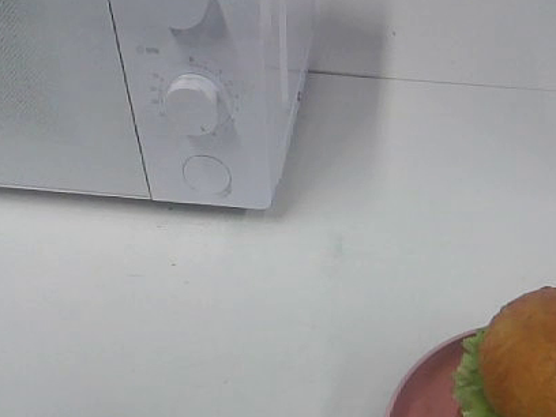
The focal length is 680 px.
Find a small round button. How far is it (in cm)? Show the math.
Position in the image: (207, 176)
Edges: (182, 171), (231, 178)
Size in pixels = √((231 - 182)² + (178 - 171)²) = 49 px
Real size ≈ 3.5 cm
Depth = focal length · real size / size in pixels = 680 · 3.5 / 49 = 48.6 cm
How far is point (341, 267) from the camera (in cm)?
49.4
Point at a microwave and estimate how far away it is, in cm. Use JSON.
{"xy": [153, 96], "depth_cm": 44.9}
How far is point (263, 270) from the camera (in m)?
0.491
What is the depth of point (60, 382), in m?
0.421
